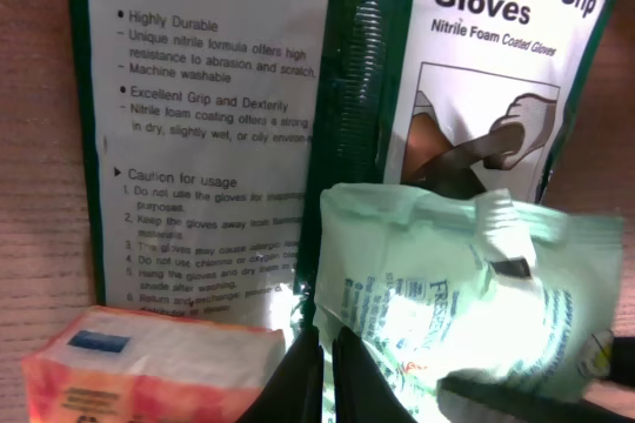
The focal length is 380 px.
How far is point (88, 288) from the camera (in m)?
0.104
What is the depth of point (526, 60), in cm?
10.2
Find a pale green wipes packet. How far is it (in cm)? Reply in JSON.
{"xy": [469, 286], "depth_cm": 8.2}
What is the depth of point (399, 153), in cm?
9.9
